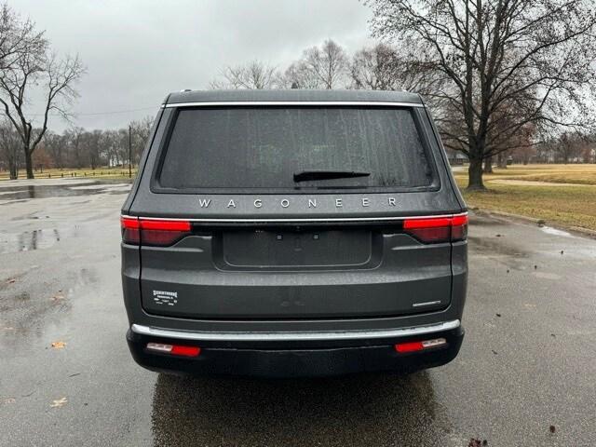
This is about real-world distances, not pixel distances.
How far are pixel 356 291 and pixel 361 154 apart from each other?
76cm

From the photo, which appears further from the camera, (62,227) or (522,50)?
(522,50)

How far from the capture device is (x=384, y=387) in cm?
313

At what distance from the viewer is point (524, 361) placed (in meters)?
3.53

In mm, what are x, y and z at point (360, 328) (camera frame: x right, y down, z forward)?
(342, 570, 2369)

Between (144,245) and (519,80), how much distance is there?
22912mm

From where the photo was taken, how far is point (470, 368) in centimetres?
342

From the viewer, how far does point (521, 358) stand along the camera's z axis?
142 inches

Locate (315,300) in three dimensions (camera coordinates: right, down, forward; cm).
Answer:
(9, 41, 234)

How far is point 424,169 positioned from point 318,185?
2.03ft

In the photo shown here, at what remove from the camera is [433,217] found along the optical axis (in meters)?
2.38

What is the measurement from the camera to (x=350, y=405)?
2893mm

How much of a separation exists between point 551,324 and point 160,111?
13.6 feet

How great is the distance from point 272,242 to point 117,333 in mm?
2569

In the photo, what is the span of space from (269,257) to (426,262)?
867mm

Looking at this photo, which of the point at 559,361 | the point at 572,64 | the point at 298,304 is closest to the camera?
the point at 298,304

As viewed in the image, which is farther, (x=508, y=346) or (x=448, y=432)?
(x=508, y=346)

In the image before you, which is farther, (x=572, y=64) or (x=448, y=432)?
(x=572, y=64)

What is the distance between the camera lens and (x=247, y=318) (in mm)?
2342

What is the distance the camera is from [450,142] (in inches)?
1196

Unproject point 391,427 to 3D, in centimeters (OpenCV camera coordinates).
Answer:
(57, 124, 265)

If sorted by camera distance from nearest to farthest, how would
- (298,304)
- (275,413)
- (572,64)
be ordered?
1. (298,304)
2. (275,413)
3. (572,64)

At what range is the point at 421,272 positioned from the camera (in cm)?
239
